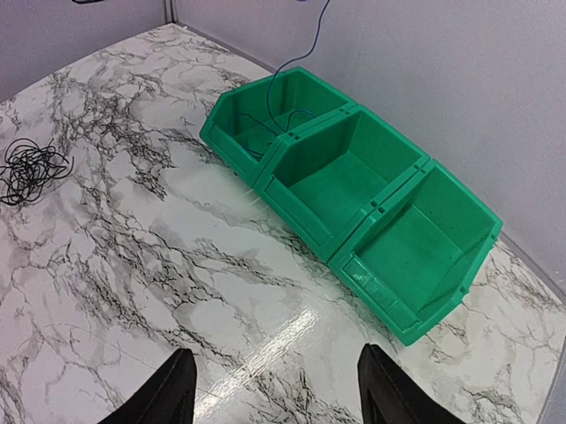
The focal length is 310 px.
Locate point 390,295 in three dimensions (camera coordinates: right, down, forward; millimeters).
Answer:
(110, 82, 270)

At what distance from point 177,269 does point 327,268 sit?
16.5cm

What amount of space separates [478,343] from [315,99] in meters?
0.398

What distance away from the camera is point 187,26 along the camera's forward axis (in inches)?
28.05

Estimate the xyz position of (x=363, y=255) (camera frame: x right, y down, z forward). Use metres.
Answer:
(0.102, 0.053, 0.340)

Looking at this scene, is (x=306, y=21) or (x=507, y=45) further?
(x=306, y=21)

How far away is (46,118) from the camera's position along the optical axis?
1.483 ft

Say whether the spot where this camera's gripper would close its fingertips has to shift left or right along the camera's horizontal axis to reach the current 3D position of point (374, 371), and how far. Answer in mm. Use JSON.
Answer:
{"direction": "right", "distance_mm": 29}

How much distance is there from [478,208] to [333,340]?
223 mm

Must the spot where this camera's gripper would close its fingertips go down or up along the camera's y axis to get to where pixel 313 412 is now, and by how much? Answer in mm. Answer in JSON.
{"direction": "down", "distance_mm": 138}

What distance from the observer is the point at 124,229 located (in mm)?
337

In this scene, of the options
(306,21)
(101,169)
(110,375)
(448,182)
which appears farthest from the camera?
(306,21)

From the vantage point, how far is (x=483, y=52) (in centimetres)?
28.8

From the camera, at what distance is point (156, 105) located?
1.570 ft

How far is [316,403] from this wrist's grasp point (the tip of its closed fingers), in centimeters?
20.5

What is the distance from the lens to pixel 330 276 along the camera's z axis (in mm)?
326

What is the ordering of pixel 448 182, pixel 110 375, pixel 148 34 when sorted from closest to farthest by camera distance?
pixel 110 375 → pixel 448 182 → pixel 148 34

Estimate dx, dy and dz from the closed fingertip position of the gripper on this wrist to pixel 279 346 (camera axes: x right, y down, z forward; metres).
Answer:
(0.002, 0.082, 0.184)

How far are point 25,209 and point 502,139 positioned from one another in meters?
0.678

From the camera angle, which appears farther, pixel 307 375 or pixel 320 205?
pixel 320 205

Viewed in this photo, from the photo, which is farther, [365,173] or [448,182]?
[365,173]

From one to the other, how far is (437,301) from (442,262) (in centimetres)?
9.1

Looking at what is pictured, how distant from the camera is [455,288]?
0.249 metres

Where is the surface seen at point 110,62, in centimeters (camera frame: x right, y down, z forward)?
(-37.9, -33.8, 57.3)

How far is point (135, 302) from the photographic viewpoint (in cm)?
28.8

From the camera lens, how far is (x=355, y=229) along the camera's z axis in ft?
0.931

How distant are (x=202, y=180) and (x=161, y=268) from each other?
12.9 cm
